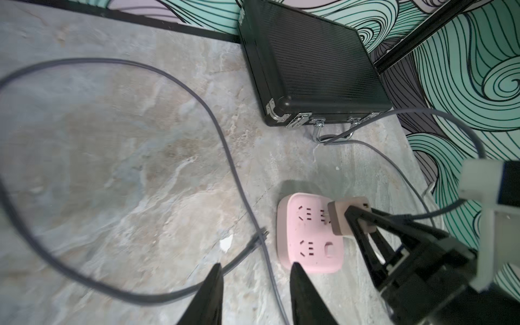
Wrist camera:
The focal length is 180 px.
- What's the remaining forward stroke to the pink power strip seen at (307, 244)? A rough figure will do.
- 4in
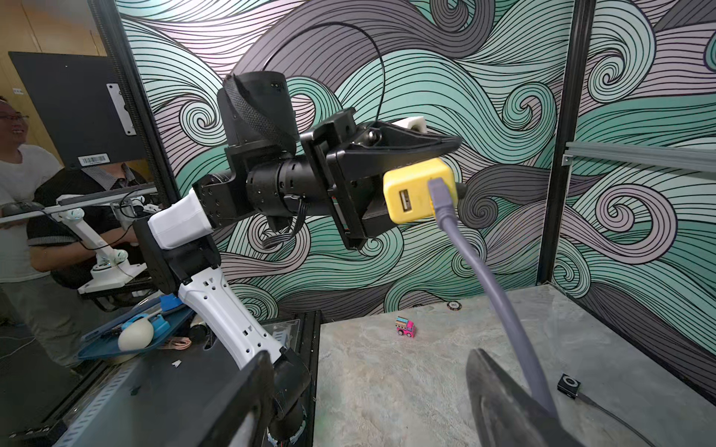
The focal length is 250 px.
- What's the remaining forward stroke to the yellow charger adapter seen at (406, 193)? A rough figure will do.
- 3in
